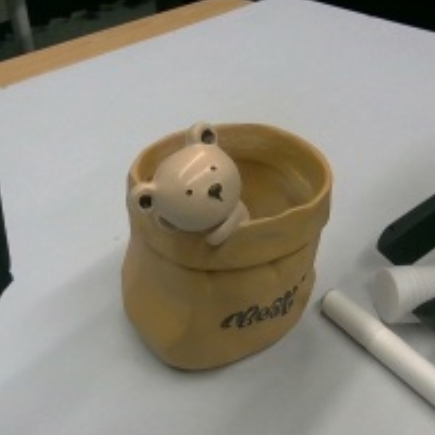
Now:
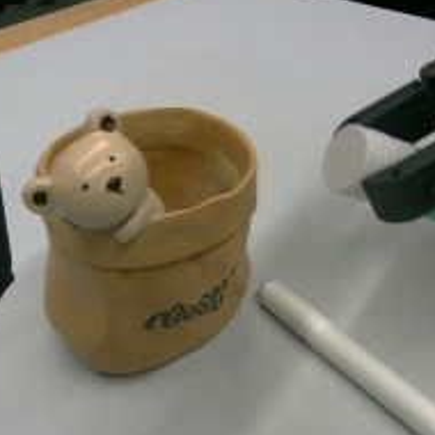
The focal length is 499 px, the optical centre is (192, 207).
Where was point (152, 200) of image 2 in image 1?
[240, 207]
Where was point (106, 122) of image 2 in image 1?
[206, 135]
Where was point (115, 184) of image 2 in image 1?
[216, 191]
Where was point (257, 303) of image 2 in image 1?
[318, 310]
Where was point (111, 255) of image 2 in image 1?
[199, 256]
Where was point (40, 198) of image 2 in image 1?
[145, 200]
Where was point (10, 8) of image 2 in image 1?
[54, 21]
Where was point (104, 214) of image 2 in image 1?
[200, 217]
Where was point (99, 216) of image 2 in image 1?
[196, 219]
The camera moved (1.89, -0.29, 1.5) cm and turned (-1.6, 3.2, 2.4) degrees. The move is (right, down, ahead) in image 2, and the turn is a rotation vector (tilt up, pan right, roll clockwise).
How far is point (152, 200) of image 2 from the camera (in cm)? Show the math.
Match in image 1: (240, 207)
Lens distortion: small
Corrected for the turn = (240, 207) rotated by (1.6, -3.2, -2.4) degrees = (212, 192)
Shift in x = 212 - 152 = 60 px
Pixels from centre = 212 - 192 = 20 px
Depth = (focal length * move right - pixels from centre * move ahead) / shift = (499 * 1.89 - 20 * 1.5) / 60 = (943.11 - 30) / 60 = 913.11 / 60 = 15.2 cm
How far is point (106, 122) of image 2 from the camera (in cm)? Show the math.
Match in image 1: (206, 135)
Lens distortion: small
Corrected for the turn = (206, 135) rotated by (1.6, -3.2, -2.4) degrees = (175, 121)
Shift in x = 175 - 106 = 69 px
Pixels from centre = 175 - 192 = -17 px
Depth = (focal length * move right - pixels from centre * move ahead) / shift = (499 * 1.89 - (-17) * 1.5) / 69 = (943.11 - (-25.5)) / 69 = 968.61 / 69 = 14.0 cm
